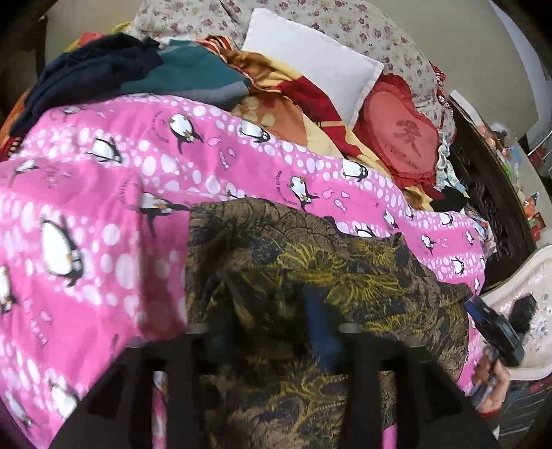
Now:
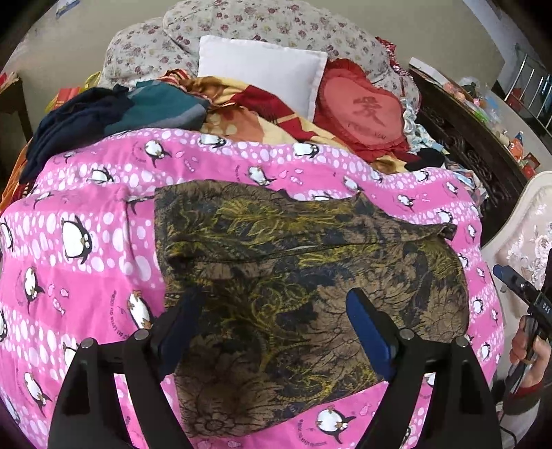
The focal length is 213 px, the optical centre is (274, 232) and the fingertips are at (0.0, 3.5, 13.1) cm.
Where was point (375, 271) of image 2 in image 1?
[414, 337]
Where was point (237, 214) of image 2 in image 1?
[307, 269]
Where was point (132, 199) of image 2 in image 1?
[149, 204]
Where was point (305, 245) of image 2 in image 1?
[369, 314]
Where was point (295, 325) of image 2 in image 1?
[337, 391]
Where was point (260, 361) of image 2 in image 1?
[294, 423]
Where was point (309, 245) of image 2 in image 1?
[372, 314]
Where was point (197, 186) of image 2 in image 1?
[251, 210]
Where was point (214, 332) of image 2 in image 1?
[257, 406]
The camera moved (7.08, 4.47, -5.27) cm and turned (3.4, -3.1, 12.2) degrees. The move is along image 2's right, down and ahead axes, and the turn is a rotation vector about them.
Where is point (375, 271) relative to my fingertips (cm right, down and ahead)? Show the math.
Same point in image 1: (414, 337)
Lens distortion: too large to triangulate
Depth by eye ≈ 21.0 cm
Right of the camera ≈ 11.0 cm
Down from the camera ≈ 4.3 cm
From the fingertips = (right, down, depth) − fingertips = (11.0, 4.3, 21.0) − (0.0, 3.5, 13.1) = (11.0, 0.8, 7.9) cm
Between the fingers? no
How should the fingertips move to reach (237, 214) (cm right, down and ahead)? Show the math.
Same point in image 1: (307, 269)
Lens distortion: small
With the camera's turn undone = (307, 269) rotated by (-3.4, 3.1, -12.2) degrees = (328, 273)
Parallax in x = 328 − 237 = 91 px
Pixels from centre = 328 − 274 = 54 px
Depth = (focal length × move right − pixels from centre × move ahead) / parallax = (213 × 7.08 − 54 × (-5.27)) / 91 = (1508.04 − (-284.58)) / 91 = 1792.62 / 91 = 19.7 cm
Right of the camera = (x − centre x) × depth / focal length = (237 − 274) × 19.7 / 213 = -3.4 cm
Down from the camera = (y − centre y) × depth / focal length = (214 − 232) × 19.7 / 213 = -1.7 cm
From the fingertips = (right, down, depth) − fingertips = (-3.4, -1.7, 19.7) − (0.0, 3.5, 13.1) = (-3.4, -5.2, 6.6) cm
Between the fingers? no
